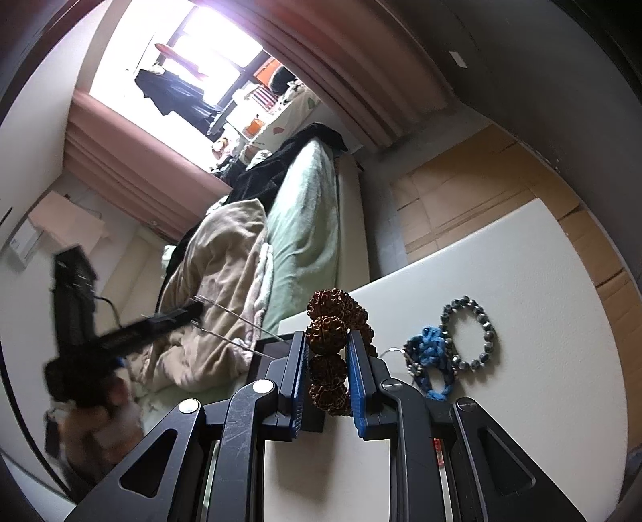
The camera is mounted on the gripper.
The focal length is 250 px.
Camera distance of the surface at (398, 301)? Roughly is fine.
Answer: Approximately 11 inches.
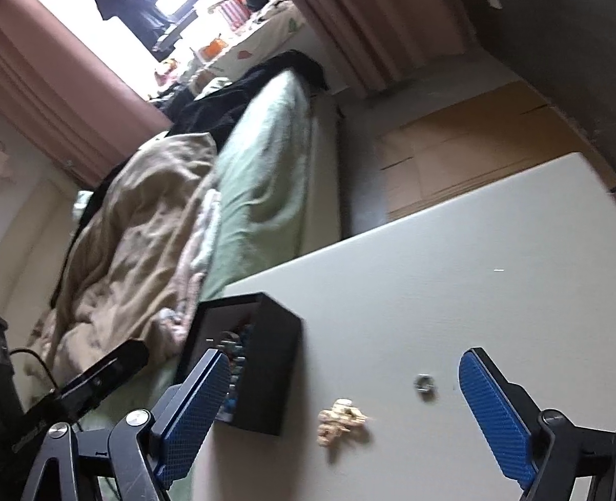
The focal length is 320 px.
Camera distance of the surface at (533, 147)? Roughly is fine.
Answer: Approximately 29 inches.
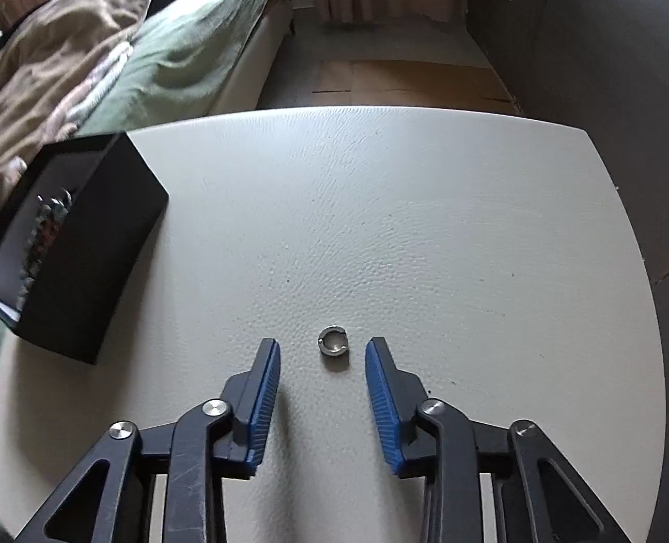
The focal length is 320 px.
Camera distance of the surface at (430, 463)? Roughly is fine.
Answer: Approximately 3 inches.
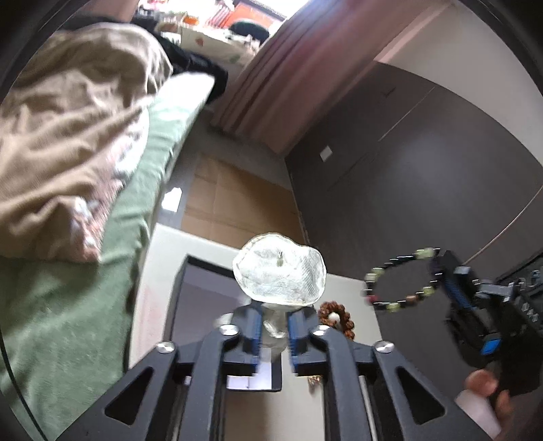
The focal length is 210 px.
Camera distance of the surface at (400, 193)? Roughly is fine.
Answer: Approximately 30 inches.
